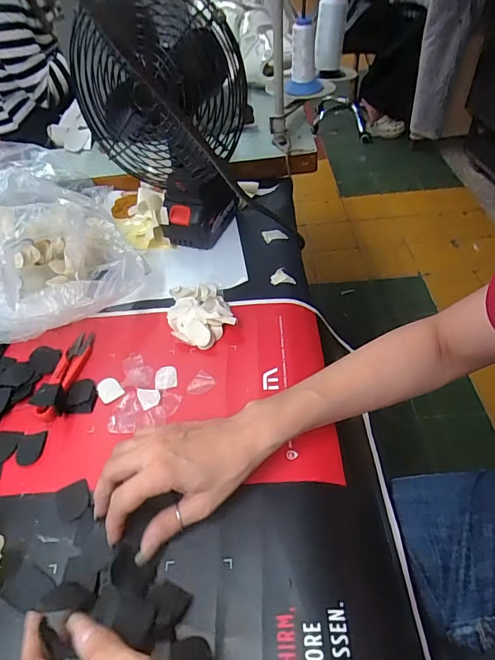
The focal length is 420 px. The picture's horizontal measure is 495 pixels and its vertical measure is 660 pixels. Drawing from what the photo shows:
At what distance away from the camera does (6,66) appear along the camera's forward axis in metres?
1.00

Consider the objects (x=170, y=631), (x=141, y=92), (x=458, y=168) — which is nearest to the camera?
(x=170, y=631)

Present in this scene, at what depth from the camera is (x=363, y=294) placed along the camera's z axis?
1538 millimetres

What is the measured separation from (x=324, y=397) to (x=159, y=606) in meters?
0.20

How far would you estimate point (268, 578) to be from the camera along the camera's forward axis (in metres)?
0.32

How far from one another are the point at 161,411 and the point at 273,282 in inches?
8.67

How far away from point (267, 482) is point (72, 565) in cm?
16.8

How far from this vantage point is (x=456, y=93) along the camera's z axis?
71.49 inches

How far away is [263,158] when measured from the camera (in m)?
0.73

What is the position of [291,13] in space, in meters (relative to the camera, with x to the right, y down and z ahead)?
(0.106, -0.764, 1.006)

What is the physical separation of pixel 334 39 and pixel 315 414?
2.458 ft

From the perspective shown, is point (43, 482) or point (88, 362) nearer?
point (43, 482)

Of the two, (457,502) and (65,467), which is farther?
(457,502)

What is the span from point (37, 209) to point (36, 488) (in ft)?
0.95

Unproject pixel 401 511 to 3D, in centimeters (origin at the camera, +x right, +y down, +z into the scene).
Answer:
(17.5, 20.6, 47.8)

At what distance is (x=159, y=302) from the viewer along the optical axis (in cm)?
53.5

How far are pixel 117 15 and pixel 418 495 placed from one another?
0.59 m

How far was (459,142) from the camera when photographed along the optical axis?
6.322ft

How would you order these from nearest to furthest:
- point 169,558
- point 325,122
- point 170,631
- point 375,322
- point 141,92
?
point 170,631, point 169,558, point 141,92, point 375,322, point 325,122

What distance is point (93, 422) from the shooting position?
0.43 m

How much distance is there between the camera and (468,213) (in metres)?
1.73

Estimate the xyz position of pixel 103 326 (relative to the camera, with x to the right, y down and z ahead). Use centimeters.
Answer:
(-17.6, -0.4, 51.7)

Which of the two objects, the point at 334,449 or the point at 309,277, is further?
the point at 309,277
